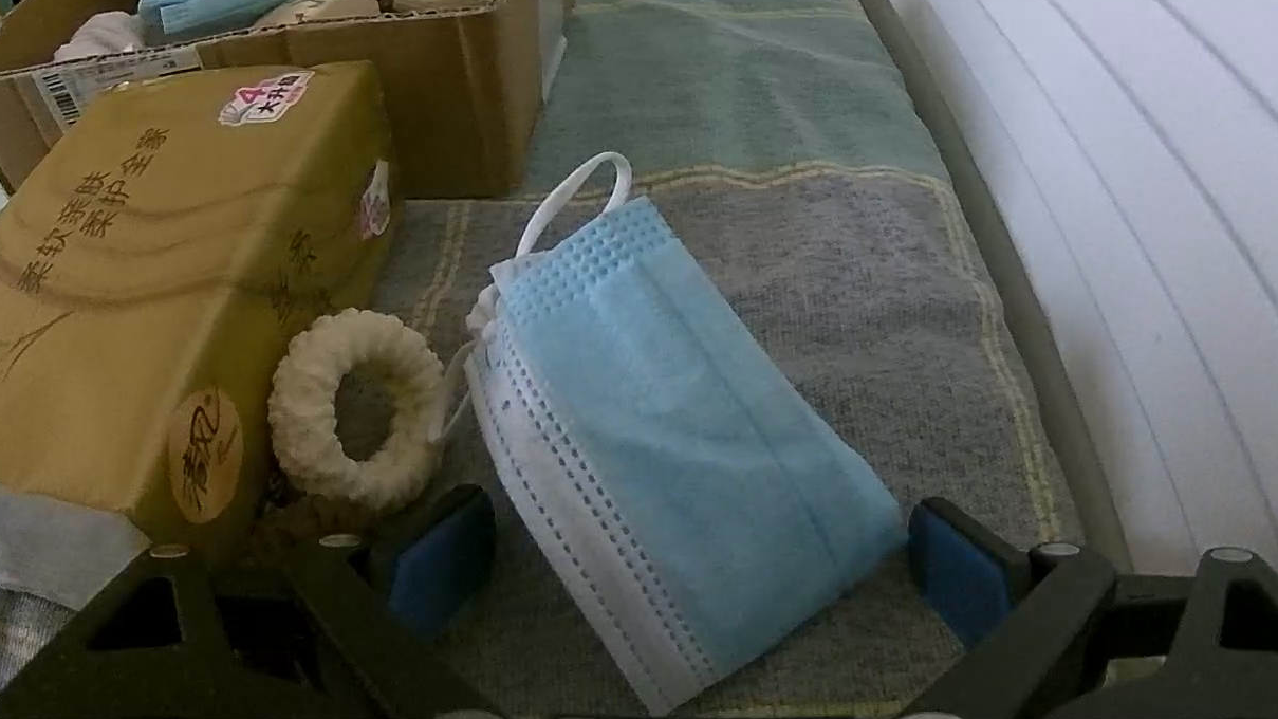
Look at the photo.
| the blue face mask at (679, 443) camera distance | 13.1 cm |
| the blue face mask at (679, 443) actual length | 8.5 cm |
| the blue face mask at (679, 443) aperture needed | 5.1 cm |
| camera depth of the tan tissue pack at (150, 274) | 12.3 cm |
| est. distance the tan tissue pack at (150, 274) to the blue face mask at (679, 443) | 10.6 cm |
